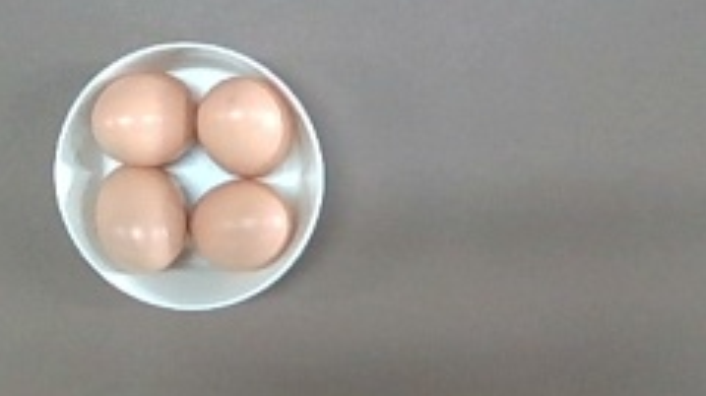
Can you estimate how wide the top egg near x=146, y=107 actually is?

Best guess: 4.3 centimetres.

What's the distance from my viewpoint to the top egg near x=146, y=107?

That's 49.5 centimetres.

